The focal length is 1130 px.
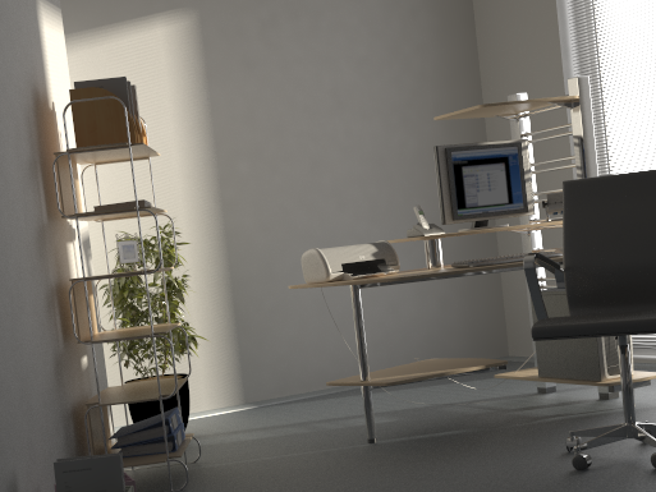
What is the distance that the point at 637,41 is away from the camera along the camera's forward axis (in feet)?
21.0

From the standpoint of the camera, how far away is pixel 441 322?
23.9ft

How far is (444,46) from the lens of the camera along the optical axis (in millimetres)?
7415

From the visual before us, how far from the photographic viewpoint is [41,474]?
3.86 meters

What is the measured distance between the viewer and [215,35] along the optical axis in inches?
262

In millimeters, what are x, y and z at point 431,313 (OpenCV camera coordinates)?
(664, 436, 7266)

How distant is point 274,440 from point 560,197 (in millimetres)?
1817

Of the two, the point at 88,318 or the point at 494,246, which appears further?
the point at 494,246

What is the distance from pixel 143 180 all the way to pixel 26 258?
2.38m

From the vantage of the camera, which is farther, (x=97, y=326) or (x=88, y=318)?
(x=97, y=326)

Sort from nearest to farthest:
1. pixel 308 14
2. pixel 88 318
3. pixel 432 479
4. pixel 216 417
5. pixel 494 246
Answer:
pixel 432 479 < pixel 88 318 < pixel 216 417 < pixel 308 14 < pixel 494 246

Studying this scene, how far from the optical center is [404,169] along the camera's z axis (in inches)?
284

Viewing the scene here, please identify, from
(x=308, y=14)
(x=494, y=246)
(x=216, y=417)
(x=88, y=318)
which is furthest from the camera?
(x=494, y=246)

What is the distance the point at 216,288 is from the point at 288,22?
5.45ft

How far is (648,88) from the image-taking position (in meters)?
6.51

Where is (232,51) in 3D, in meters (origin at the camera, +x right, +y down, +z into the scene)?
(-0.56, -1.13, 6.69)

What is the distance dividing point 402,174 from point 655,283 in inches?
122

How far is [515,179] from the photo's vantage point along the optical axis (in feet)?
18.3

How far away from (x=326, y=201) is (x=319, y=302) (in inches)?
24.3

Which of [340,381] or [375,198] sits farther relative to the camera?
[375,198]

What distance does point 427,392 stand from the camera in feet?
21.1

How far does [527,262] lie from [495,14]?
3.58 meters

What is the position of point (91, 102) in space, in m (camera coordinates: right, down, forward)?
(-0.95, -0.57, 4.60)
